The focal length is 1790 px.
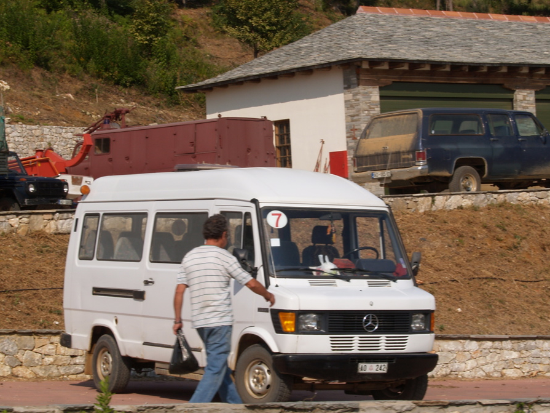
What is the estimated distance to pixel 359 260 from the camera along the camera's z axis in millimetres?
18009

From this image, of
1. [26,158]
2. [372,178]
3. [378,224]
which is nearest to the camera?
[378,224]

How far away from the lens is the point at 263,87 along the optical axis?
55.7 meters

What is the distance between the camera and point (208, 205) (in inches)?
737

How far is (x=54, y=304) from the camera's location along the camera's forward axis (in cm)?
3059

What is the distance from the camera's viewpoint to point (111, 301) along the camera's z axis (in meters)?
21.0

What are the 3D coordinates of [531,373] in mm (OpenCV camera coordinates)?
(4090, 2652, 28430)

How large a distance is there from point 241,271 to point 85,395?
6.36 m

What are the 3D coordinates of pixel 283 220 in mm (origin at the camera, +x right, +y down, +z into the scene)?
(84, 139, 17531)

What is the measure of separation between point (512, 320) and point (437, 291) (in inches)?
70.5

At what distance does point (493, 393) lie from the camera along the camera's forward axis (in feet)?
76.6

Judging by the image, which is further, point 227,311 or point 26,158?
point 26,158

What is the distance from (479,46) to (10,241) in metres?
24.0

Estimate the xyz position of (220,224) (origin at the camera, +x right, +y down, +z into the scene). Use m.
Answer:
(-0.48, 0.16, 15.79)

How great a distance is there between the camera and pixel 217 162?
148 feet

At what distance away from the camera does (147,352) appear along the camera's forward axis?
64.5 feet

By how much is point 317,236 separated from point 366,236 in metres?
0.77

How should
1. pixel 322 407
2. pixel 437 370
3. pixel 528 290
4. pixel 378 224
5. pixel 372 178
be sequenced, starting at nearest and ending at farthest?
pixel 322 407 → pixel 378 224 → pixel 437 370 → pixel 528 290 → pixel 372 178

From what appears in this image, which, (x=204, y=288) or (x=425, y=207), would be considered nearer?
(x=204, y=288)

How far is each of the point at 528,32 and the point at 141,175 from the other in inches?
1702

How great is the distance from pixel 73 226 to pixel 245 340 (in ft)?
18.0

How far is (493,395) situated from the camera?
22.7m

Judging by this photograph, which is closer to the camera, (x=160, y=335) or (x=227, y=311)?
(x=227, y=311)
